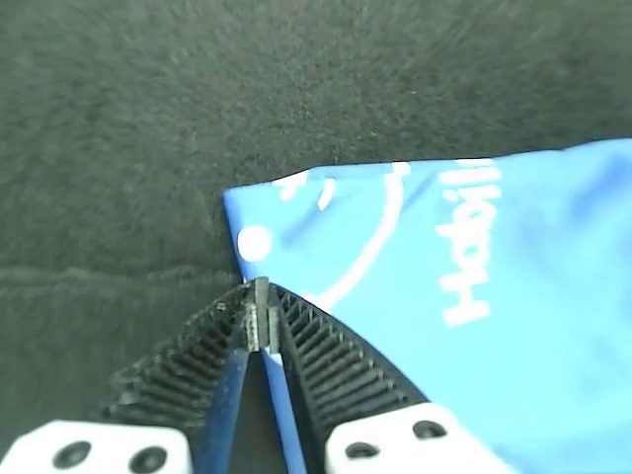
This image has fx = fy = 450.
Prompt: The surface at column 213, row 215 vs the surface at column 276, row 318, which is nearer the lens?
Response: The surface at column 276, row 318.

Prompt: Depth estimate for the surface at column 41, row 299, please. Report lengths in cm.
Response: 19.1 centimetres.

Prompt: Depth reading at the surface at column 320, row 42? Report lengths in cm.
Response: 17.8 centimetres.

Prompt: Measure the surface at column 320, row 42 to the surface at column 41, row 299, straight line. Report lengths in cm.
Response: 15.7 centimetres.

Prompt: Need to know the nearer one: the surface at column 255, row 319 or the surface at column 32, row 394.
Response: The surface at column 255, row 319.

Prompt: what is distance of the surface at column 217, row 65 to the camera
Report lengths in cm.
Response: 17.1 centimetres.

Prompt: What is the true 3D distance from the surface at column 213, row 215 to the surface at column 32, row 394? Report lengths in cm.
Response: 11.6 centimetres.

